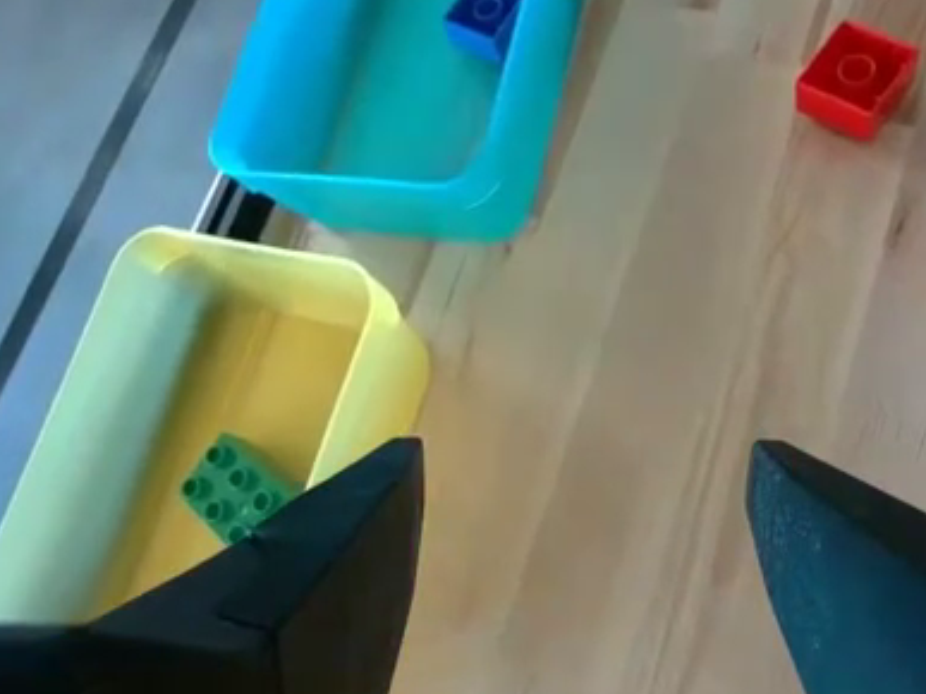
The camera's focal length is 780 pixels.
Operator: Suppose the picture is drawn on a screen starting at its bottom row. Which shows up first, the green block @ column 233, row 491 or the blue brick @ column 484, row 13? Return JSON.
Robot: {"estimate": "the green block"}
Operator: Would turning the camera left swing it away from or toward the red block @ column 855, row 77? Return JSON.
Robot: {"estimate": "away from"}
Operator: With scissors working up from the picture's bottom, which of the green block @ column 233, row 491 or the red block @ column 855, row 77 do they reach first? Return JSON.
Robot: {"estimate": "the green block"}
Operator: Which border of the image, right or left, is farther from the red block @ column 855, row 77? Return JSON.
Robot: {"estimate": "left"}
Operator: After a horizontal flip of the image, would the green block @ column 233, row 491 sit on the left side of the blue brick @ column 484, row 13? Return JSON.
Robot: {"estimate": "no"}
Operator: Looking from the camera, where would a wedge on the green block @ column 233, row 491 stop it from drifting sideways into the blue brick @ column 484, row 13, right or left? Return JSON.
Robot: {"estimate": "right"}
